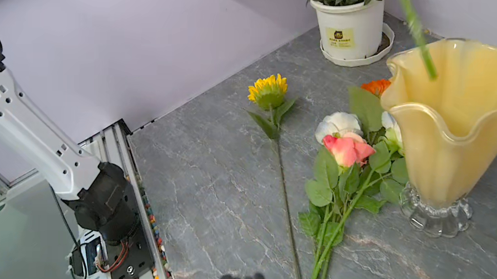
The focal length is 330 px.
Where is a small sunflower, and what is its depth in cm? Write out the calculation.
Position in the image: (268, 92)
Edges: (249, 99), (287, 87)
Size in the image = sqrt((287 - 249)**2 + (99 - 87)**2) = 40 px
True size ~ 8.2 cm
Distance from the camera = focal length * true size / size in the image = 330 * 8.2 / 40 = 67.6 cm
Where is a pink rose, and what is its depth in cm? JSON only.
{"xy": [349, 149], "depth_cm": 51.1}
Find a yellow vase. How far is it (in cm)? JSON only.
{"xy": [460, 114], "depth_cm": 36.9}
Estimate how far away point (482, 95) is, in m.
0.347
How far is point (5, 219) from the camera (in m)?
0.703
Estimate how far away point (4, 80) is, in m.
0.399
